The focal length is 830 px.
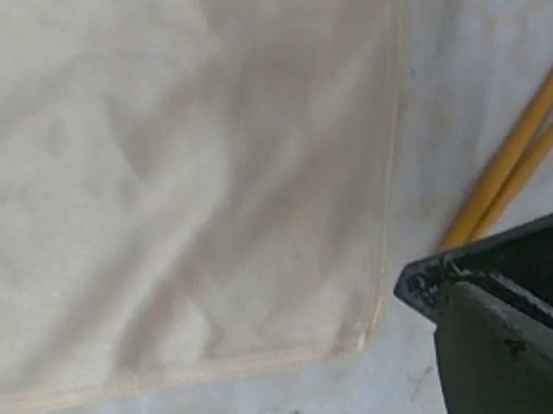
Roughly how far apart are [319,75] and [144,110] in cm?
7.5

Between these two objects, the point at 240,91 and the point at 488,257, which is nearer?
the point at 488,257

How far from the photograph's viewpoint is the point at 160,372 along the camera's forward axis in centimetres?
29.9

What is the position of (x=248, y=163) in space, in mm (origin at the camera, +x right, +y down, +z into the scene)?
(-11, -16, 308)

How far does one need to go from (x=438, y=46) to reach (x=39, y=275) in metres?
0.190

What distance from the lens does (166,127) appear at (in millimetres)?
287

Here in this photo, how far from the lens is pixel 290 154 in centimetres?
31.8

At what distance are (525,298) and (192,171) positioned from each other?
4.63 inches

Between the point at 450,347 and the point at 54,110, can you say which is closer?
the point at 450,347

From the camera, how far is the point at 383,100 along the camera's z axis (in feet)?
1.115

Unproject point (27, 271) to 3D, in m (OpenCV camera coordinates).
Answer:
(-0.082, 0.021, 0.266)

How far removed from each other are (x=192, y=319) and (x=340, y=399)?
83 millimetres

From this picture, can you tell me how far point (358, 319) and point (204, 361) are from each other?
7.2cm

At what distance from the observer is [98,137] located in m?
0.273

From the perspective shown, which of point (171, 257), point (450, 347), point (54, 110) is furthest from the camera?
point (171, 257)

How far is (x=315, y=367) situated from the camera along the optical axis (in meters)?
0.339

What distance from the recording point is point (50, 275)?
0.885 feet

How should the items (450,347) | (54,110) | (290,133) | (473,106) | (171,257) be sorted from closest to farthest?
(450,347) < (54,110) < (171,257) < (290,133) < (473,106)

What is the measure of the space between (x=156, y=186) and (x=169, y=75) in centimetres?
3.9

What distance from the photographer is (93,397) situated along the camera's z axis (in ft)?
0.936

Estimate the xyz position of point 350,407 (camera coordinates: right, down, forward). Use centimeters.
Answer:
(3.0, 8.4, 35.2)

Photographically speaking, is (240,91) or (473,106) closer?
(240,91)

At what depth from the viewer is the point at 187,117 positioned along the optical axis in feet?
0.954
